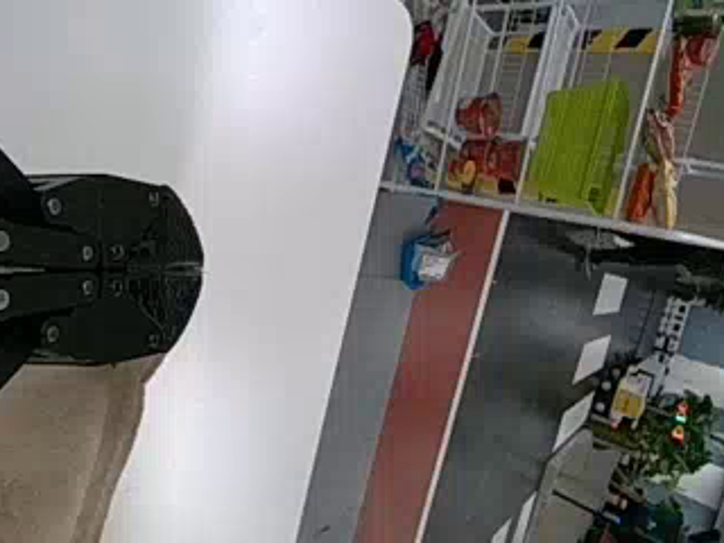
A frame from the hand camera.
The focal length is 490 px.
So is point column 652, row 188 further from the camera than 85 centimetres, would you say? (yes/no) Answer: Yes
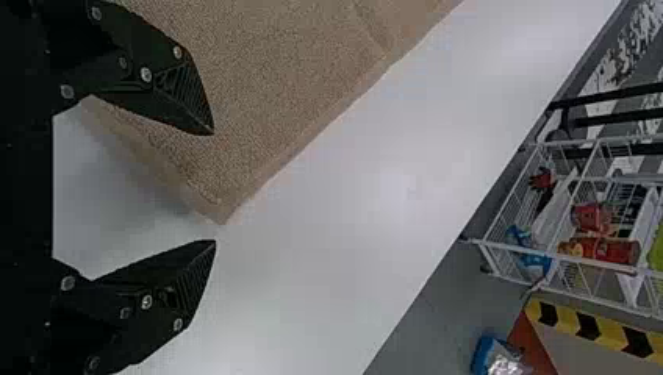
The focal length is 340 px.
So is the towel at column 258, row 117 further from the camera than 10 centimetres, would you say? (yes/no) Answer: Yes
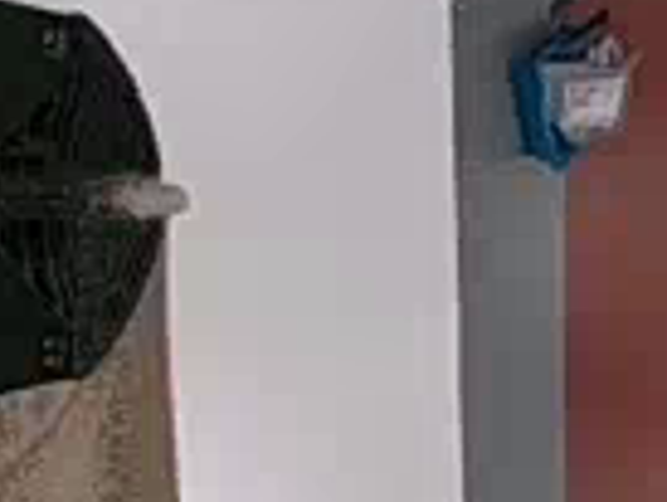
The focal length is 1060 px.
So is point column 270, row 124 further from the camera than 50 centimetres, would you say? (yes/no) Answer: No
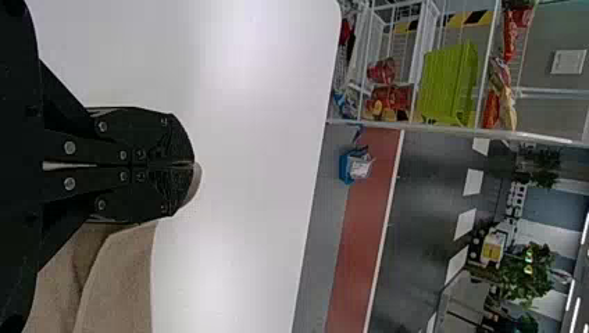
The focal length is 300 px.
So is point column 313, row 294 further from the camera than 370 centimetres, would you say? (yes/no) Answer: No
